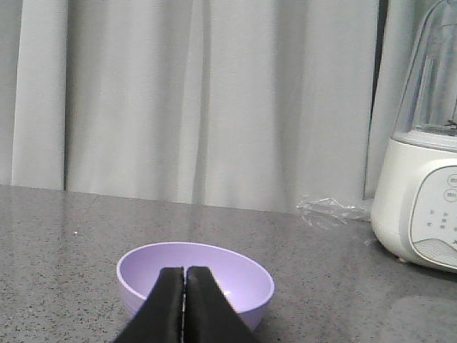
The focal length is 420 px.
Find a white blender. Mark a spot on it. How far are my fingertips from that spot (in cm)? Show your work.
Where the fingertips would meet: pixel (186, 298), depth ≈ 12.0 cm
White blender: pixel (424, 154), depth ≈ 54.9 cm
Forward = object depth - fingertip depth = 54.9 - 12.0 = 42.9 cm
Right of the fingertips ≈ 30.6 cm
Down from the fingertips ≈ -7.8 cm
Straight-line distance = sqrt(forward^2 + right^2 + down^2) = sqrt(42.9^2 + 30.6^2 + (-7.8)^2) = 53.3 cm
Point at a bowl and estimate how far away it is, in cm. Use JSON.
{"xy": [235, 278], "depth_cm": 40.8}
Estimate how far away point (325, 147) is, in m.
0.801
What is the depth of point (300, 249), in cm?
61.6
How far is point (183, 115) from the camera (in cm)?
77.4
